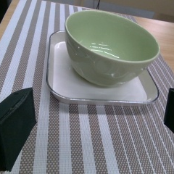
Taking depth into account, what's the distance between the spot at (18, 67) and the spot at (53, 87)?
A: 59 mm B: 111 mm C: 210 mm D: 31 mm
A

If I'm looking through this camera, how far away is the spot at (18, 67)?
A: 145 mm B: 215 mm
B

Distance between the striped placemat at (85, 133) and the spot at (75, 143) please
15 mm

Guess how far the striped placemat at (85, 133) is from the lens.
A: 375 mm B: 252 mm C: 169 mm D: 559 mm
C

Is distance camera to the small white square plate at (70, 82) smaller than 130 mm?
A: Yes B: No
B

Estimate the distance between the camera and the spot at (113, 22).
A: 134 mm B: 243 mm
B

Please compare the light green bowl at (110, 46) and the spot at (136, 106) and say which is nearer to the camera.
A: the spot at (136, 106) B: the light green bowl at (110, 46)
A

